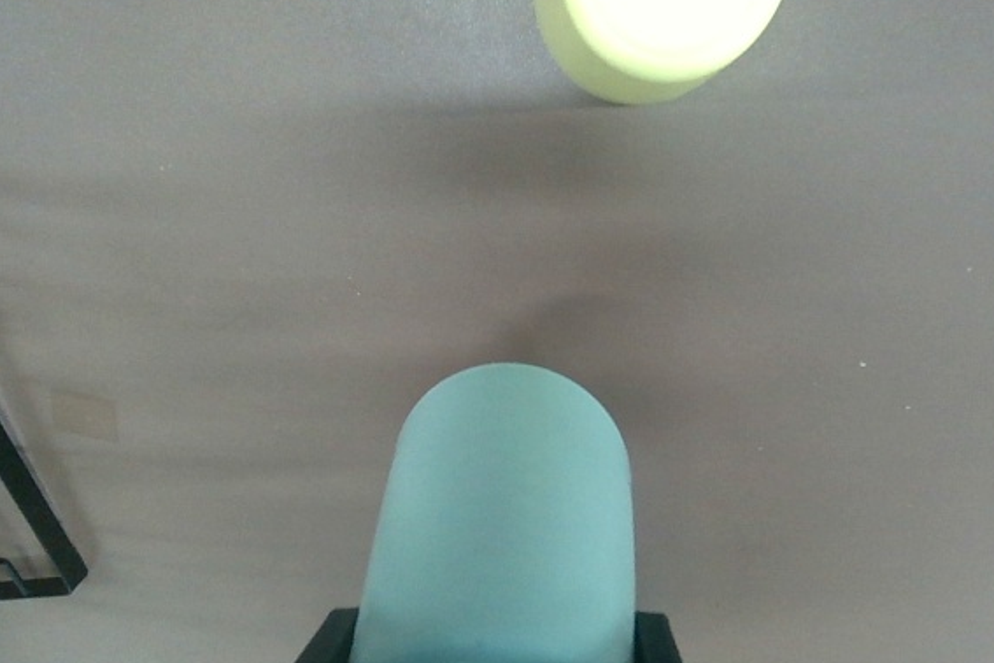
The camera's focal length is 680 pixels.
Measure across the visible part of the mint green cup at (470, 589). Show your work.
Physical span ≈ 5.7 cm
Edges: (365, 589), (633, 589)
Span in the image = 633 − 365 = 268 px
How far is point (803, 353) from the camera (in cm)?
29.1
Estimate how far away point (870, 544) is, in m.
0.336
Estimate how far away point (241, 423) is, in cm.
31.3
